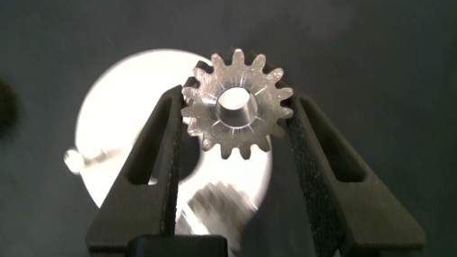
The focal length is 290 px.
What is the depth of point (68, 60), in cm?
21.8
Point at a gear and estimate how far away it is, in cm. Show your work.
Position in the image: (232, 126)
Edges: (237, 49), (237, 147)
Span in pixels = 147 - 49 = 98 px
Physical span: about 3.6 cm
Depth = focal length * physical span / span in pixels = 290 * 3.6 / 98 = 10.7 cm
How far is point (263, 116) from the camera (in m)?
0.11
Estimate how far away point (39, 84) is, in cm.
22.3
